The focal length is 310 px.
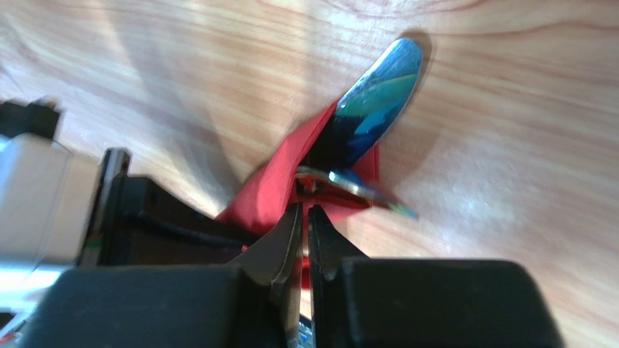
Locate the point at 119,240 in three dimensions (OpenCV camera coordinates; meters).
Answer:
(-0.085, 0.031, 0.141)

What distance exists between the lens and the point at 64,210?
94 mm

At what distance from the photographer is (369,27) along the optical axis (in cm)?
8.7

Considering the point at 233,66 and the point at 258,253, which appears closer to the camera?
the point at 258,253

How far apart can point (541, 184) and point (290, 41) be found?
9.0cm

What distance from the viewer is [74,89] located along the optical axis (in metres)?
0.25

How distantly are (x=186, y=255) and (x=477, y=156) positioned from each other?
0.15 m

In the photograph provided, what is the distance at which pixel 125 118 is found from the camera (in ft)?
0.77

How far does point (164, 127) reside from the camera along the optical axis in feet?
0.68

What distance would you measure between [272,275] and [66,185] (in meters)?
0.08

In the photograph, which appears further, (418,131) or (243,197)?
(243,197)

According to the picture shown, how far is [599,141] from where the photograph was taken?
0.251 feet

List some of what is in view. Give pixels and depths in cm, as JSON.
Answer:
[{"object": "shiny spoon bowl", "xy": [378, 102], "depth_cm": 9.9}]

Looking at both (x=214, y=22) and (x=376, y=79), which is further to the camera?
(x=214, y=22)

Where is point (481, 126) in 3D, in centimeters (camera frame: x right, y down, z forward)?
(5.1, -1.4, 9.0)

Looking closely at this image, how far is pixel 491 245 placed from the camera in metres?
0.12

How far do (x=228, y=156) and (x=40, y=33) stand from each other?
0.16m

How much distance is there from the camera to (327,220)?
11.9cm
